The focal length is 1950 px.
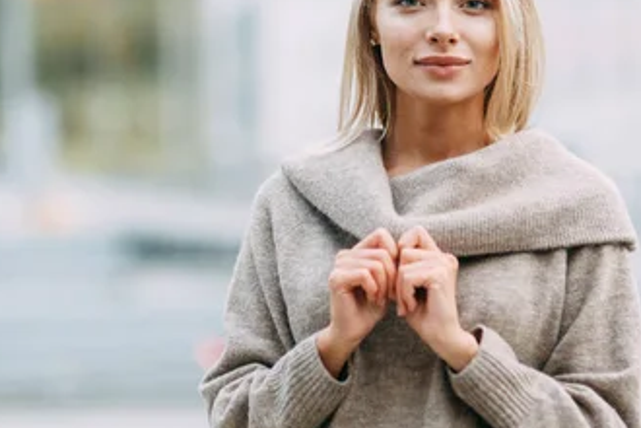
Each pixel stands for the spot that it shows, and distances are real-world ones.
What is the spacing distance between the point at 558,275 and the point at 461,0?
35 centimetres

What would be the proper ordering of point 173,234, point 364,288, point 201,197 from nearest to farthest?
point 364,288 → point 173,234 → point 201,197

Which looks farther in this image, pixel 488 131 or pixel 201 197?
pixel 201 197

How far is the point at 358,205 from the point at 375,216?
0.04 m

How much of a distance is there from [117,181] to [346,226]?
240 ft

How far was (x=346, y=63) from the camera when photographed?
248cm

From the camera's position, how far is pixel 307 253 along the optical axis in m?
2.37

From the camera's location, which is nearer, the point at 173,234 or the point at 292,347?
the point at 292,347

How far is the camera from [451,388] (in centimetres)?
226

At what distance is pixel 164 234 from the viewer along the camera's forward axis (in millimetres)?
26433

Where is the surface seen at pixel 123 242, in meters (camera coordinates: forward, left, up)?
(26.50, 2.67, -0.38)

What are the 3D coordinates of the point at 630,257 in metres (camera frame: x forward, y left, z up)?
(2.34, -0.37, -0.05)

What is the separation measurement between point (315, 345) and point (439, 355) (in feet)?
0.47

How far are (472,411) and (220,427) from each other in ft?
1.06

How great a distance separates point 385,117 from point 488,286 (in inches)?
13.0

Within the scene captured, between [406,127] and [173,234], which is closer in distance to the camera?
[406,127]

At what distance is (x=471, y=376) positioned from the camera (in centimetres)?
220

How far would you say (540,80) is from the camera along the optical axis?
2.42 m

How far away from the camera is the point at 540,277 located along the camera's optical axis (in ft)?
7.56

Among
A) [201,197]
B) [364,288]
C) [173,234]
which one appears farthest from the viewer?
[201,197]

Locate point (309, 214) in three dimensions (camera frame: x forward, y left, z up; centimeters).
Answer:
(242, 1, 0)

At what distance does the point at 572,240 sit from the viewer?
2300 millimetres

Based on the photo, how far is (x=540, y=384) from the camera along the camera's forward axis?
2.24m
